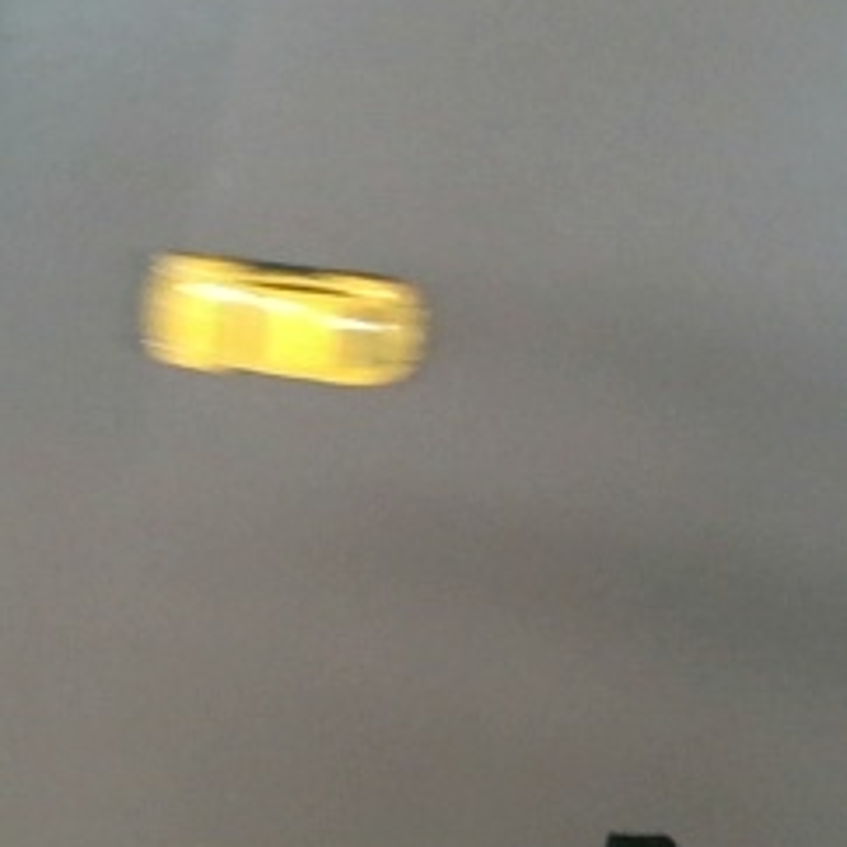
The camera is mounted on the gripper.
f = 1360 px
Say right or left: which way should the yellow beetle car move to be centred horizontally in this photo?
right
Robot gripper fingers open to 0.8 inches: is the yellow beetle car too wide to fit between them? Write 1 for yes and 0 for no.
1
